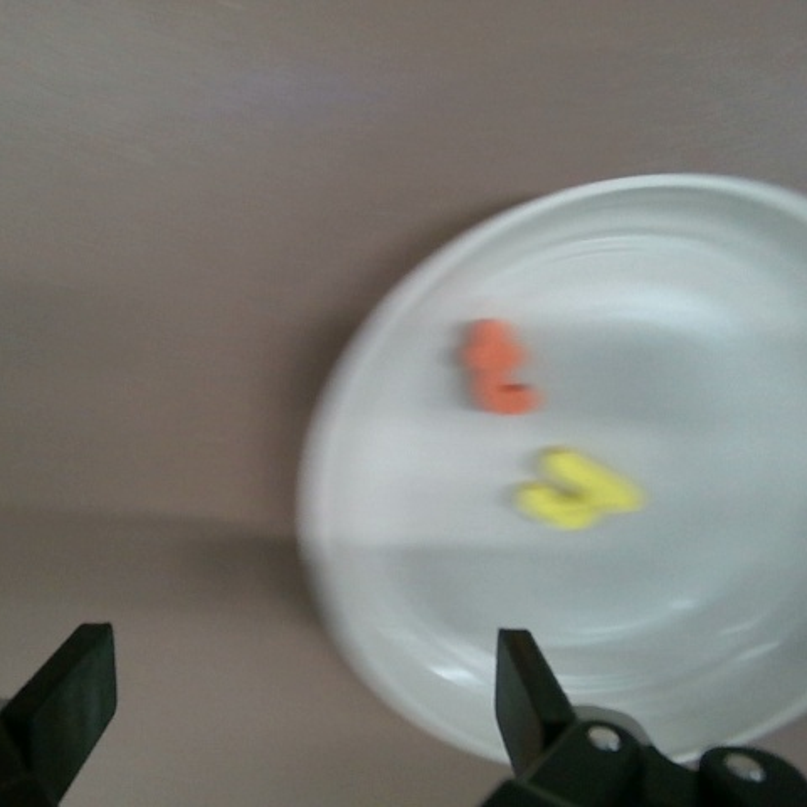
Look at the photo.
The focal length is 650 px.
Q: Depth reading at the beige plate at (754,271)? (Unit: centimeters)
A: Close to 20.0 cm.
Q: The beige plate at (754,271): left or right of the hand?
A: The answer is right.
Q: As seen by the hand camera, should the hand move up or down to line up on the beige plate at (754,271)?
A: Up, in the camera frame.
